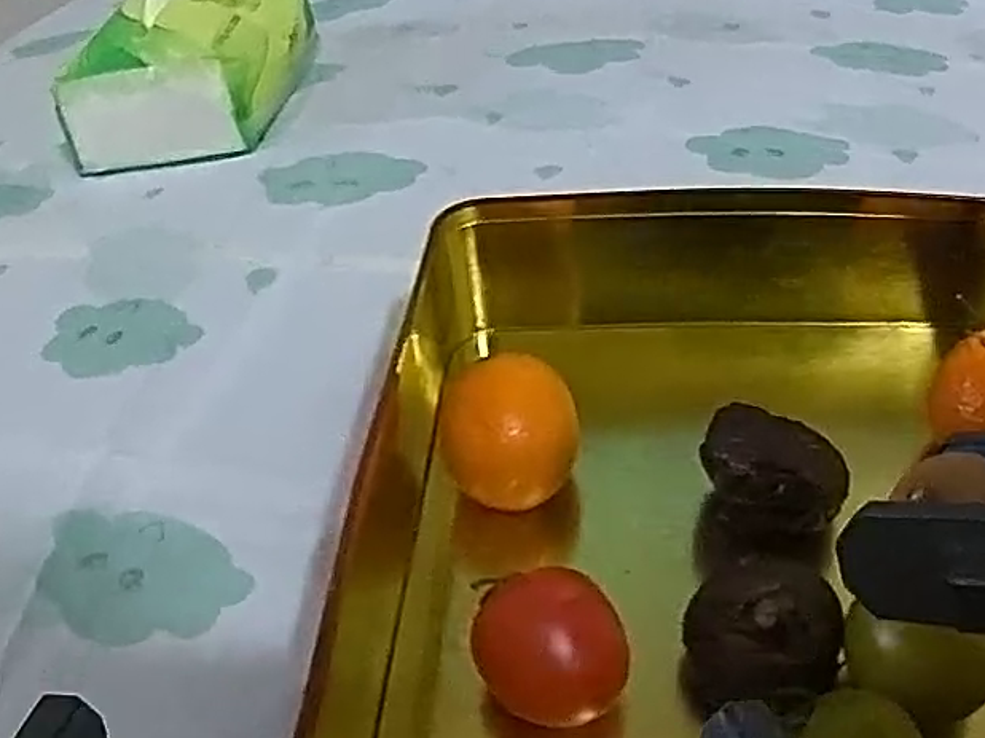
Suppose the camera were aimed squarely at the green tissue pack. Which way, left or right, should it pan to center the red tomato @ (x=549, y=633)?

Right

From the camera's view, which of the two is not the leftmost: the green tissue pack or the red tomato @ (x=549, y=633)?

The red tomato

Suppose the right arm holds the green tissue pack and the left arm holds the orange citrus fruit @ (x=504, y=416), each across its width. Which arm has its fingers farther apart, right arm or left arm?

Right arm

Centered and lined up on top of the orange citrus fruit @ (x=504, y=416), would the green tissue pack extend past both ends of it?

Yes

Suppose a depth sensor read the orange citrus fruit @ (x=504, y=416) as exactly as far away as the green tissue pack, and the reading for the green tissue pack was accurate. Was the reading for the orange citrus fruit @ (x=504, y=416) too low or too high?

Too high

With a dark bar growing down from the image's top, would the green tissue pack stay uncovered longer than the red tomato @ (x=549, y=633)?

No

